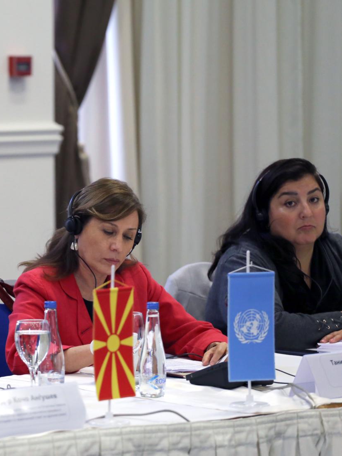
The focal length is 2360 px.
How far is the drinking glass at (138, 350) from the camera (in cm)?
513.6
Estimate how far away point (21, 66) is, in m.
7.39
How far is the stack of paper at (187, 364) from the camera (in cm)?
543.2
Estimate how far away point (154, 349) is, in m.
5.10
